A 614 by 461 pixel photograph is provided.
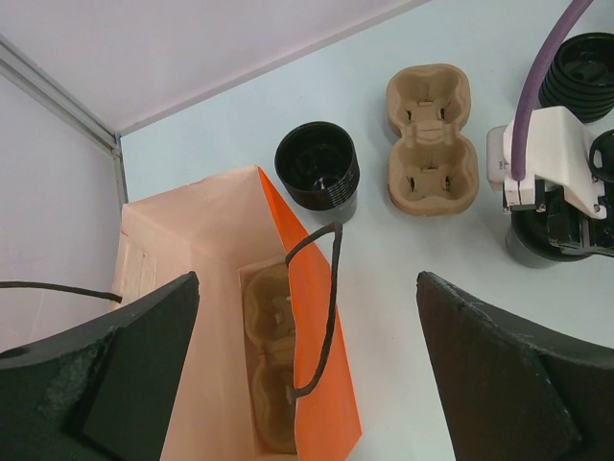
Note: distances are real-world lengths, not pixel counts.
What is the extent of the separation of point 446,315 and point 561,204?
0.639 feet

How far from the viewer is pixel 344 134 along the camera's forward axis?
40.8 cm

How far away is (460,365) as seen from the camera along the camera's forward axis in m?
0.104

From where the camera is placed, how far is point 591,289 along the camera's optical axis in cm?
42.8

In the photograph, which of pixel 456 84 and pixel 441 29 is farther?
pixel 441 29

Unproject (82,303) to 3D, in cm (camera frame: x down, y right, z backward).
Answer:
(9.4, -30.9, -50.2)

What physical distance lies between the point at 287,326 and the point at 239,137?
0.327 m

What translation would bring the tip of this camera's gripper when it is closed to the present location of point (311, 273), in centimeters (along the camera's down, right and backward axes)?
(1.6, 0.3, -17.0)

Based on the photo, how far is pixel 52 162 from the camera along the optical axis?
54.5 centimetres

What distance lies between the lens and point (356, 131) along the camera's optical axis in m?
0.572

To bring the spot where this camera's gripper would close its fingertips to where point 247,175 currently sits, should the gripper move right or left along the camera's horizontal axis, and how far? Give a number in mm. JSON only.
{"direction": "left", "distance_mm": 44}

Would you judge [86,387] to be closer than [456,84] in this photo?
Yes

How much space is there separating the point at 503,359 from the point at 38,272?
52.6 cm

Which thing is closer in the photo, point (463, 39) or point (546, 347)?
point (546, 347)

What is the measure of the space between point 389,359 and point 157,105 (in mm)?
583

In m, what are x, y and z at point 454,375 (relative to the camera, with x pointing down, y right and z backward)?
(0.041, 0.042, -0.109)

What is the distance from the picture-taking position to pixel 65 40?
1.751 ft

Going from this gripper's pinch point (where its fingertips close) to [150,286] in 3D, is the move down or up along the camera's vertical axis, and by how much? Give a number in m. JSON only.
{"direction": "down", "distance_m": 0.025}

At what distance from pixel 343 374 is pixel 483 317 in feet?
1.133

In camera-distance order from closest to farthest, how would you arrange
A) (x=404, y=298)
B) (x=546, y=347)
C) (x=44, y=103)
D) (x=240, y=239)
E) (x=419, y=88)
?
(x=546, y=347) → (x=240, y=239) → (x=404, y=298) → (x=419, y=88) → (x=44, y=103)

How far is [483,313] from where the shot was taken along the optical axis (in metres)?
0.097

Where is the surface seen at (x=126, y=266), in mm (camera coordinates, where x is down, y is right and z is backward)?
(25, -137, -278)

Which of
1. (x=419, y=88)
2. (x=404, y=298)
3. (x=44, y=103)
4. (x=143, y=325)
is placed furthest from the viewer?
(x=44, y=103)

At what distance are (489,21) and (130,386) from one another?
2.297 ft

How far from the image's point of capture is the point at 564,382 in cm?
6.2

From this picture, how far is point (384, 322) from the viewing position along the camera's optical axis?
1.533 ft

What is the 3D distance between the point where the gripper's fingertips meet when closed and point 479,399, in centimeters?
7.5
